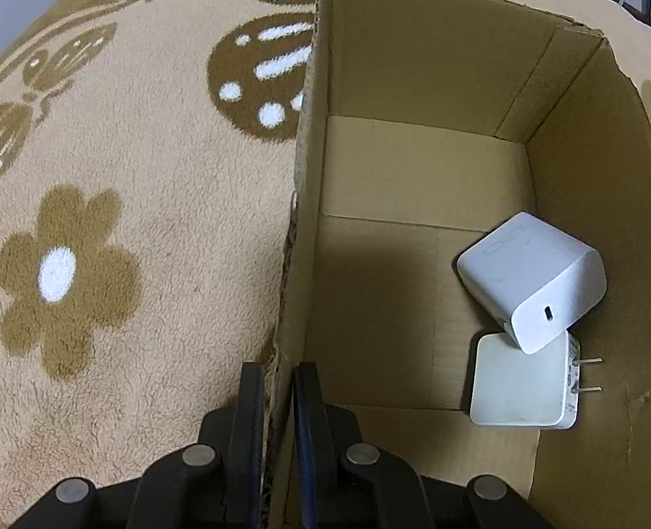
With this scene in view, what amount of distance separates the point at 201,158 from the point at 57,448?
195 mm

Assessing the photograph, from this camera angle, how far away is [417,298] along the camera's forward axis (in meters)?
0.210

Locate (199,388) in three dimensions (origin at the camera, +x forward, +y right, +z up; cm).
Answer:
(19.4, -6.3, -6.3)

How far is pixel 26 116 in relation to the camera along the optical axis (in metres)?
0.265

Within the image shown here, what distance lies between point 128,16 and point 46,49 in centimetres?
9.8

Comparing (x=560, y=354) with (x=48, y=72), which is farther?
(x=48, y=72)

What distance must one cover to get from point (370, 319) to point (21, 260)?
225mm

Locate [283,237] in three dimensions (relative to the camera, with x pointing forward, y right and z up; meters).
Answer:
(0.220, -0.022, 0.015)

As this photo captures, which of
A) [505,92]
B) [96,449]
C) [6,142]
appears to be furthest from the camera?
[6,142]

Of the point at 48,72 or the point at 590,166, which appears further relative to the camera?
the point at 48,72

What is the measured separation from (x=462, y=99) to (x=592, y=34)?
89 mm

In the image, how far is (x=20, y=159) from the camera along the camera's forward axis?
247mm

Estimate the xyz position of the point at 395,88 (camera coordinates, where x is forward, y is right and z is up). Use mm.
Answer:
(213, 41, 98)

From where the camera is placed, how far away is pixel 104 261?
21.7 cm

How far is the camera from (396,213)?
0.737 feet

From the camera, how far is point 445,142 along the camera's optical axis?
0.239m

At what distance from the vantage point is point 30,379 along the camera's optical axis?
0.628ft

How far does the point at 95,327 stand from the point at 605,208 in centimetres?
27.3

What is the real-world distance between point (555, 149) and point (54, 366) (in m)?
0.317

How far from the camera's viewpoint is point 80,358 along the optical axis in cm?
19.7

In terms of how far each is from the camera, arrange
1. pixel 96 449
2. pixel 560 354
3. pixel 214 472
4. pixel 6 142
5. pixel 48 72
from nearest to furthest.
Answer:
pixel 214 472 < pixel 560 354 < pixel 96 449 < pixel 6 142 < pixel 48 72

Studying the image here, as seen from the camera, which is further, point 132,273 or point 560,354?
point 132,273

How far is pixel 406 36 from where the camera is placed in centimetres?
17.5
